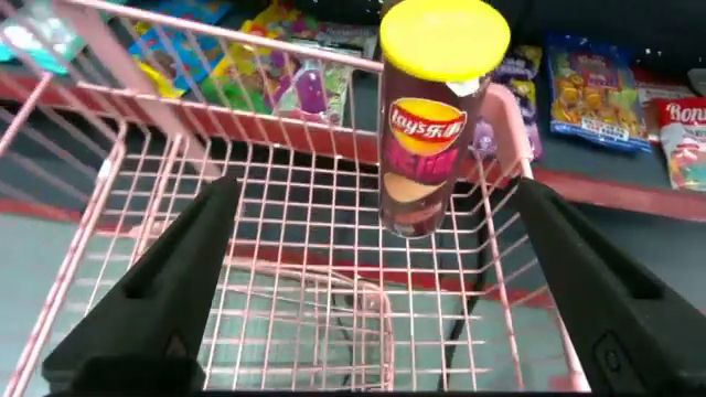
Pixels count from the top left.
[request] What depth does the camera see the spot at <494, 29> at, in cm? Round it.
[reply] around 20 centimeters
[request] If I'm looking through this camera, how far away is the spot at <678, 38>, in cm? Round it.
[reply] around 65 centimeters
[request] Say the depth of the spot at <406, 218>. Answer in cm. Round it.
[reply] around 33 centimeters
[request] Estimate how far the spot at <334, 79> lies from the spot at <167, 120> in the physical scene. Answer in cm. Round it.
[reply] around 26 centimeters
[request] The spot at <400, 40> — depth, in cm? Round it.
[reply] around 20 centimeters
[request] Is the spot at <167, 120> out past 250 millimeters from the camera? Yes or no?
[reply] yes
